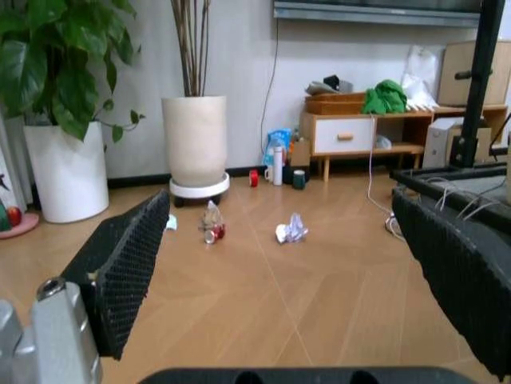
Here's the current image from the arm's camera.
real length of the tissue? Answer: 0.15 m
